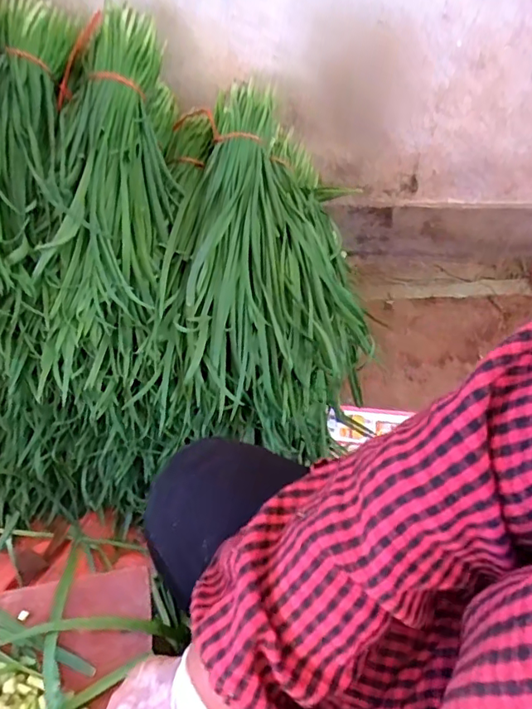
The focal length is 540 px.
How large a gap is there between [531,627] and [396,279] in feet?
3.566

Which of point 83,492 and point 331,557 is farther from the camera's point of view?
point 83,492

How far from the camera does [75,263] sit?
63.3 centimetres

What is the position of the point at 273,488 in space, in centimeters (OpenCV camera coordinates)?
(0.6, 10.8, 43.3)

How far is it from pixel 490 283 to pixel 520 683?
1.136 metres

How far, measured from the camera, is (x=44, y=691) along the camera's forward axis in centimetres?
41.4

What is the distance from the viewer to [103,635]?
1.459 ft

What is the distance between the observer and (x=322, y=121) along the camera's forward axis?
1.051 meters

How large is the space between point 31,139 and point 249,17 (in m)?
0.498

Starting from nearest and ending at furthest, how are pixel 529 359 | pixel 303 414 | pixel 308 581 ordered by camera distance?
pixel 529 359 < pixel 308 581 < pixel 303 414

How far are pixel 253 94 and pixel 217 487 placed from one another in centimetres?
66.1

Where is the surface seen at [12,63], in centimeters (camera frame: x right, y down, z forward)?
(-33.9, -38.9, 71.7)

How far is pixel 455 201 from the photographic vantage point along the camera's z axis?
1.183 m

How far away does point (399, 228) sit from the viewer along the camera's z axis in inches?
48.28

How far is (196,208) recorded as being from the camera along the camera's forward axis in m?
0.715

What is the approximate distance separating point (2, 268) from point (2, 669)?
0.399 meters

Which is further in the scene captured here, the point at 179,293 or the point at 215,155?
the point at 215,155

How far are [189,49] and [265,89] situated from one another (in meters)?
0.158

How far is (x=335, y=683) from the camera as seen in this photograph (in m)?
0.296

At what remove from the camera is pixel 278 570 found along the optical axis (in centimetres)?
30.7

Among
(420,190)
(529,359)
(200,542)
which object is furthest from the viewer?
(420,190)

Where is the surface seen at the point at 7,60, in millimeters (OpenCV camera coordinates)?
(-345, -393, 715)

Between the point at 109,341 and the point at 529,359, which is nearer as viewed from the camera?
the point at 529,359
